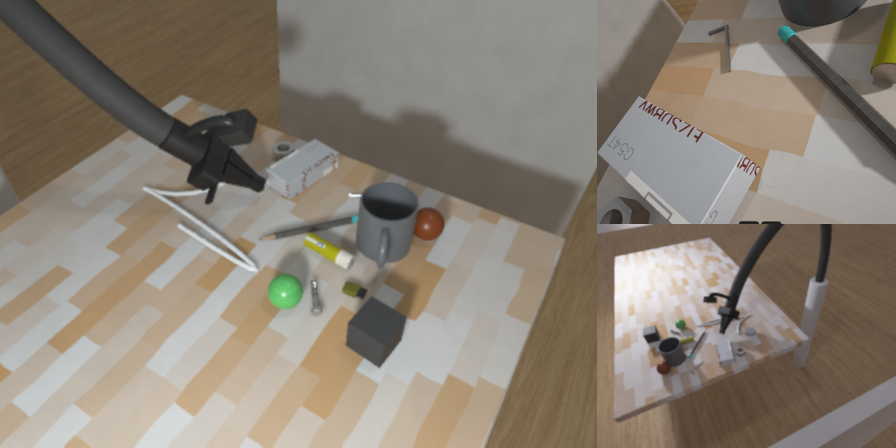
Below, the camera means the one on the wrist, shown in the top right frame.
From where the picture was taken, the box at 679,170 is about fourteen centimetres away.
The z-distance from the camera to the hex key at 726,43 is twenty-two centimetres.
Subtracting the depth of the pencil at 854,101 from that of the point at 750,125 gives three centimetres.
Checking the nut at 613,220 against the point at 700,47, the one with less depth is the nut at 613,220.
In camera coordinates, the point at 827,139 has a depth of fifteen centimetres.
